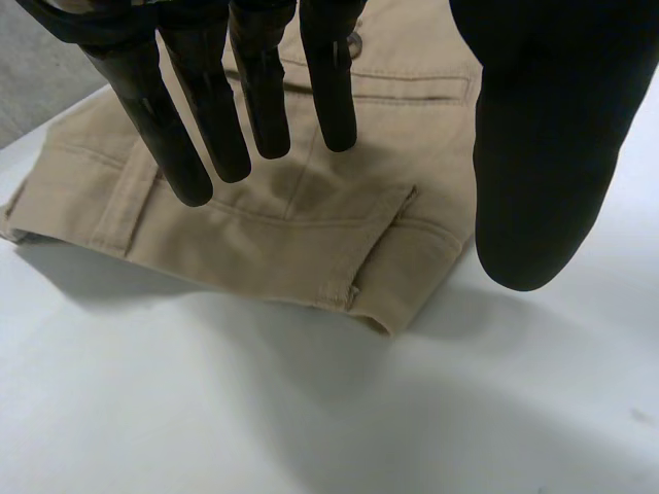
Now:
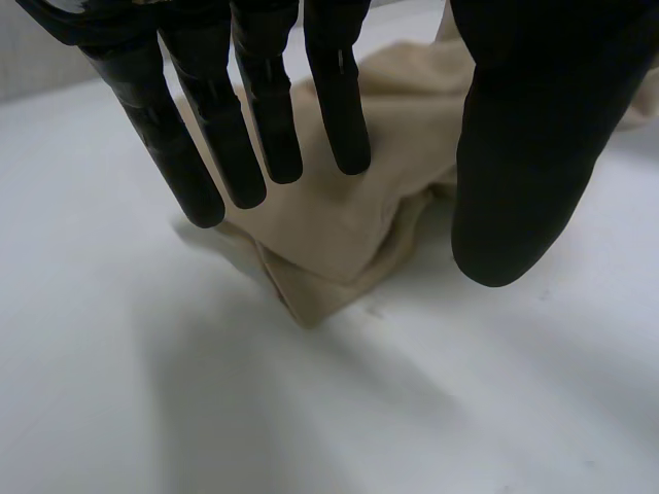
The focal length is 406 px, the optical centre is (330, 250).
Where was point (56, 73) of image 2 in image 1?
out of view
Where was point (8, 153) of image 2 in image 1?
out of view
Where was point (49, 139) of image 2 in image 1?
out of view
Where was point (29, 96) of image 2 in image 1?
out of view
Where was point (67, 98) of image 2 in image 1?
out of view
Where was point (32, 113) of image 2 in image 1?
out of view
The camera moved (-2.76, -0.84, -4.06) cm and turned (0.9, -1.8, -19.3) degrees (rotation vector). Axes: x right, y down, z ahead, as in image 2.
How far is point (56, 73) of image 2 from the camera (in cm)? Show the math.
In image 1: out of view, so can't triangulate
Depth by eye: about 61.8 cm
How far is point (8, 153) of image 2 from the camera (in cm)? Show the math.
In image 1: out of view, so can't triangulate
Depth by eye: about 50.3 cm
